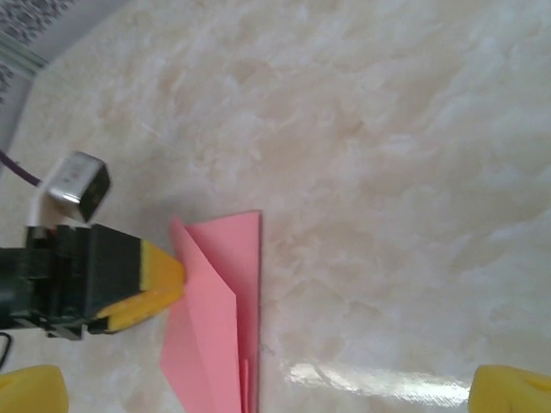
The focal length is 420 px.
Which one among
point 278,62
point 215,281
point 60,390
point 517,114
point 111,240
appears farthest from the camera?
point 278,62

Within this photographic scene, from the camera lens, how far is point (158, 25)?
1.713 ft

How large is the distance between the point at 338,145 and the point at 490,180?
0.329 feet

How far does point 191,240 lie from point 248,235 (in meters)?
0.049

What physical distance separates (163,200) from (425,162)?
0.234 metres

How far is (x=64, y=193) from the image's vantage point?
10.91 inches

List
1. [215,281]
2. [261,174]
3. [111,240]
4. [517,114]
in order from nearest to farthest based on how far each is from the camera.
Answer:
[517,114], [111,240], [215,281], [261,174]

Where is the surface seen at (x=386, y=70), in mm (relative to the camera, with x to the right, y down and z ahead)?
(73, -90, 280)

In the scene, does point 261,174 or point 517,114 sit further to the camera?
point 261,174

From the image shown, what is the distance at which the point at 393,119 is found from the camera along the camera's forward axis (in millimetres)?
265

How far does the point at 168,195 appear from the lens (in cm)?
37.8

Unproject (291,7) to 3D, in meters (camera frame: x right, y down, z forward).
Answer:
(0.014, -0.172, 0.368)

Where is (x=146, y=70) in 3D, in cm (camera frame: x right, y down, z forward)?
(-15.3, -16.2, 49.7)

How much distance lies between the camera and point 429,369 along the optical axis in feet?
0.645

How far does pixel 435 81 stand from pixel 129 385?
0.309 m

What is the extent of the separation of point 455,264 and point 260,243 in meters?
0.131

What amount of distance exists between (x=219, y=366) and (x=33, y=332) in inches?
11.22

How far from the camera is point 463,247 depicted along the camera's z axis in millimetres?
211

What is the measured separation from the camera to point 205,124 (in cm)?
38.1

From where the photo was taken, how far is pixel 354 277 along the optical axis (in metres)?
0.239

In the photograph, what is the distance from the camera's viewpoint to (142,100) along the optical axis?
473 millimetres

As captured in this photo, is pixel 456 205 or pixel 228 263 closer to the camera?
pixel 456 205
